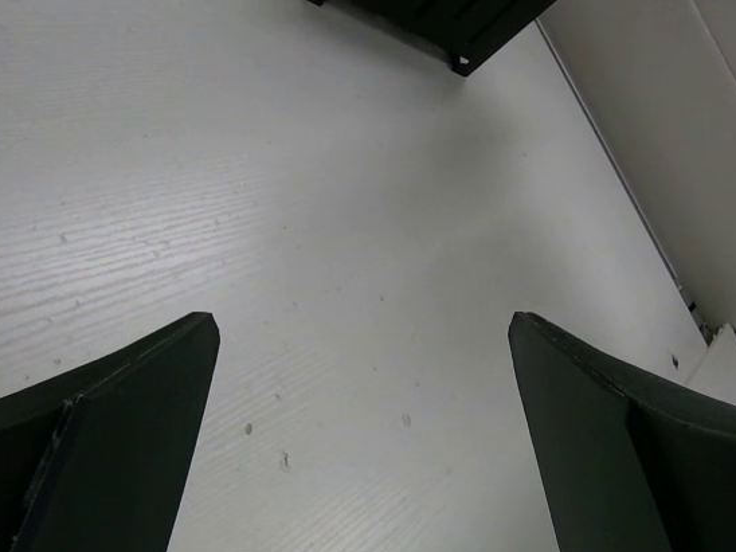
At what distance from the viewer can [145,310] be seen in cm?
27.5

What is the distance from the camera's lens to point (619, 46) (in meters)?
0.660

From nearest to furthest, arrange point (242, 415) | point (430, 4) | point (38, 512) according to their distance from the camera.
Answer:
point (38, 512) < point (242, 415) < point (430, 4)

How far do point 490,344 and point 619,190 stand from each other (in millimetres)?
353

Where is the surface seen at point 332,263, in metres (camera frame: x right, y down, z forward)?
(-0.024, -0.008, 0.353)

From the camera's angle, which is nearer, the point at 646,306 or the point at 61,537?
the point at 61,537

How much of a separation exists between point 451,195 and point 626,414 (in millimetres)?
384

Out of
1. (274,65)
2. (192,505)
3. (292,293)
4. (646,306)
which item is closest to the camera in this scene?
(192,505)

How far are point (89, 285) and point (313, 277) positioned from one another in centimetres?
12.9

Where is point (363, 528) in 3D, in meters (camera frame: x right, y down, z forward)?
(-0.003, 0.145, 0.303)

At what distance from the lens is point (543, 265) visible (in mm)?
492

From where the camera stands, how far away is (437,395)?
1.200 feet

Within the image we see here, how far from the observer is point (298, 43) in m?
0.404

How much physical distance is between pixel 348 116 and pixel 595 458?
360mm

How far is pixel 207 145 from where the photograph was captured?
0.328 m

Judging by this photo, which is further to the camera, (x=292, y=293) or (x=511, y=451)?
(x=511, y=451)

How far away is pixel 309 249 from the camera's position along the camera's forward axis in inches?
13.64

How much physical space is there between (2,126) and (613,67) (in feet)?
2.240

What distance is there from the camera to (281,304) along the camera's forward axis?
32.1cm

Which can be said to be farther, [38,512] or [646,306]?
[646,306]

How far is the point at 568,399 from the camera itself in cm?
10.2

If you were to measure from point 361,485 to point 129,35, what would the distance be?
0.307m

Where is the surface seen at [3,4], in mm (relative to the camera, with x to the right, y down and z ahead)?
(-198, -147, 285)
